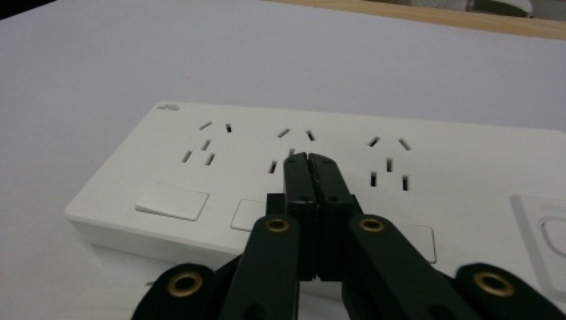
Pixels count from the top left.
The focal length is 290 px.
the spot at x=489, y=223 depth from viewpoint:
10.2 centimetres
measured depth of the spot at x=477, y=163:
12.1 centimetres
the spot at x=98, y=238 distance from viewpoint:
13.0 centimetres
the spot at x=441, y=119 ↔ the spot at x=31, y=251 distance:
23.4 centimetres
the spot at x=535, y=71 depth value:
20.4 centimetres
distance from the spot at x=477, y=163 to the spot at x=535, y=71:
14.3 centimetres
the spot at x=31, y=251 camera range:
14.0 centimetres
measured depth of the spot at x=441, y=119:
17.8 centimetres
